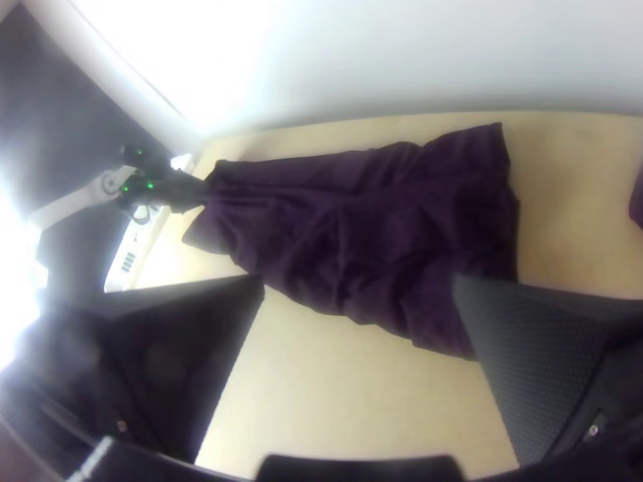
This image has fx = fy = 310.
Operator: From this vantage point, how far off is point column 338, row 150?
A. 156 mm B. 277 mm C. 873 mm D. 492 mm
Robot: D.
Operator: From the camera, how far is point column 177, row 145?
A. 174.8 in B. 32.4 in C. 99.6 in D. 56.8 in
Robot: D.
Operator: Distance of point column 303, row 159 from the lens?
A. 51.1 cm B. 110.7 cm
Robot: A.
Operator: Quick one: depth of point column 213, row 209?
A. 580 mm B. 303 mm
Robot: A.
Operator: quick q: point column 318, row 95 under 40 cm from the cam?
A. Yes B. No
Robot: B.
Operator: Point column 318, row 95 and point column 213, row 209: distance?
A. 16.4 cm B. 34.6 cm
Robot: B.
